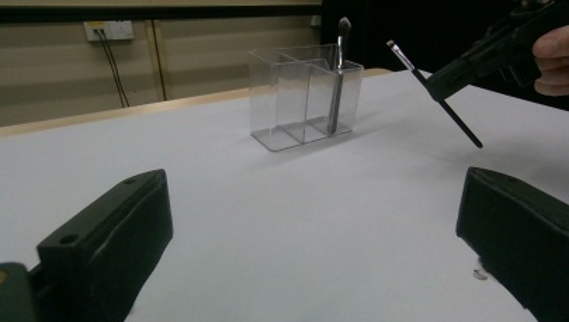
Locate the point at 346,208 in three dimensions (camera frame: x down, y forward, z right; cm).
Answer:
(4.2, 26.8, 5.4)

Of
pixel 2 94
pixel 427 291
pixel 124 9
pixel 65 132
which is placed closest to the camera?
pixel 427 291

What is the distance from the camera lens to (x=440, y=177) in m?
0.316

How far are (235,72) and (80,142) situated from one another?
1.445 meters

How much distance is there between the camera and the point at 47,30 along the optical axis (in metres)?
1.143

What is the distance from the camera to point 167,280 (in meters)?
0.198

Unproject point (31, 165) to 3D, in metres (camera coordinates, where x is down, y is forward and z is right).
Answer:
(0.004, 0.304, -0.254)

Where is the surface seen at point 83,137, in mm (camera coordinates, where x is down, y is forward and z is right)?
(-28, 358, -238)

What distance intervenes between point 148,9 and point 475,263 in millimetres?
1105

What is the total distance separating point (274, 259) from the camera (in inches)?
8.54

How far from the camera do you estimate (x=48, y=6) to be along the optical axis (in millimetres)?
831

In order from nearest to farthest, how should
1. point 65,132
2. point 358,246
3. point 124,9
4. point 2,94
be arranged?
point 358,246 → point 65,132 → point 124,9 → point 2,94

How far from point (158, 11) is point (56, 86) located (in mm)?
597

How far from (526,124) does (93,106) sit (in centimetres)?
152.0

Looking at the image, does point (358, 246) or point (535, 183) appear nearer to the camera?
point (358, 246)

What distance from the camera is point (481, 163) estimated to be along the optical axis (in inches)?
13.66

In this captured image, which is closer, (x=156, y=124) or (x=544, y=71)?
(x=544, y=71)

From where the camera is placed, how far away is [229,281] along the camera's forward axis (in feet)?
0.655

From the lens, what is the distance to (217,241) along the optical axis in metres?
0.229

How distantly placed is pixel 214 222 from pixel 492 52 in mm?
281

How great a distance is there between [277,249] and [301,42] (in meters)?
1.850

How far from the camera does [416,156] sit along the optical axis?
0.352m

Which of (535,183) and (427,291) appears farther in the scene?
(535,183)
